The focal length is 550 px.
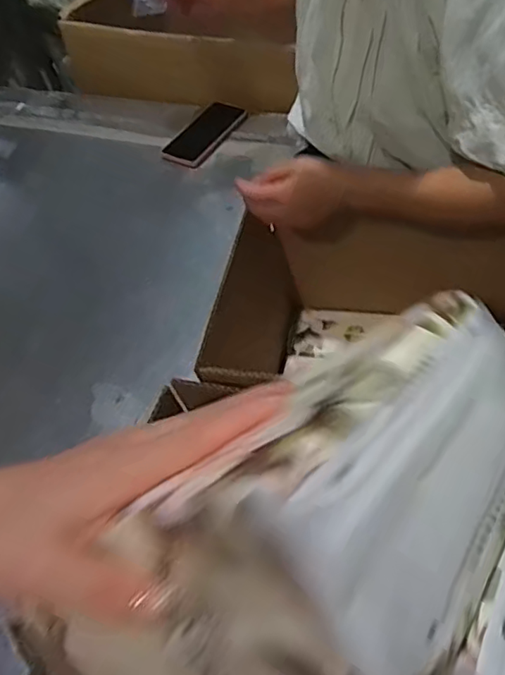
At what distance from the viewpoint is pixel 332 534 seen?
174 millimetres

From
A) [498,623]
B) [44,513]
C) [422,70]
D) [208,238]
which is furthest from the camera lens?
[208,238]

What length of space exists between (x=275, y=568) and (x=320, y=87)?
23.11 inches

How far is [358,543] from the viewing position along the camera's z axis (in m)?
0.18

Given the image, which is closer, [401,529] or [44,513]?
[401,529]

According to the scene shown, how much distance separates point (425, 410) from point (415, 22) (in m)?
0.44

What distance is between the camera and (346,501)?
18.0 cm

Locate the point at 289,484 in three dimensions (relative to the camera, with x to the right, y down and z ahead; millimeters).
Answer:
(12, 41, 174)

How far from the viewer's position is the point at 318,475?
179 millimetres

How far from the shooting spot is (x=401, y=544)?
0.612 ft

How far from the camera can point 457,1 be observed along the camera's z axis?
0.44 meters

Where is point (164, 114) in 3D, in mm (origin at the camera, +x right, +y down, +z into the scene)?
(-163, -413, 995)

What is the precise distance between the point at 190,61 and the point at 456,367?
0.88 m

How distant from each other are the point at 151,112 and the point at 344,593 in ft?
3.24

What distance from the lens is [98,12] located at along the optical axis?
3.505 ft

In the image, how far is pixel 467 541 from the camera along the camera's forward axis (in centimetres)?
20.5

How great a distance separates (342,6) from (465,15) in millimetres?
161

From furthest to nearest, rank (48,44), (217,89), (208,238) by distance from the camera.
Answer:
1. (48,44)
2. (217,89)
3. (208,238)

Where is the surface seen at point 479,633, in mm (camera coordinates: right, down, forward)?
(79, 98, 204)

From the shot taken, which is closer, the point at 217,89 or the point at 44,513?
the point at 44,513

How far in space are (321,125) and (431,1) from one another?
218mm

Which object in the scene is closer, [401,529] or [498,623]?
[401,529]

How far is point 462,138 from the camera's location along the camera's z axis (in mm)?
505
